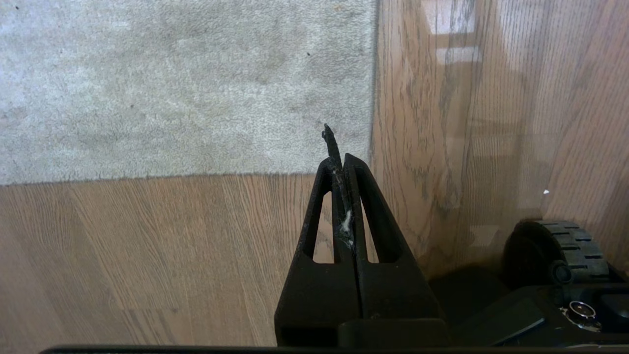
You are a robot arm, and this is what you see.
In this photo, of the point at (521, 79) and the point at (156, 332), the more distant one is the point at (156, 332).
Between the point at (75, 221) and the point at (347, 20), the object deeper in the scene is the point at (75, 221).
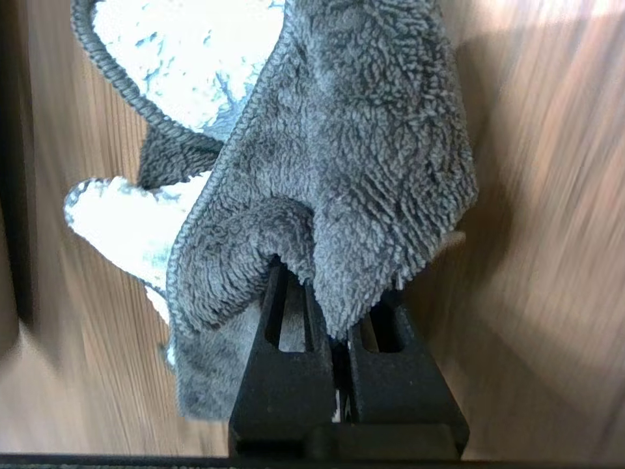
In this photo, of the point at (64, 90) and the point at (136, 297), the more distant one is the point at (136, 297).
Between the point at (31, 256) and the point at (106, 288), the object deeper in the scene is the point at (31, 256).
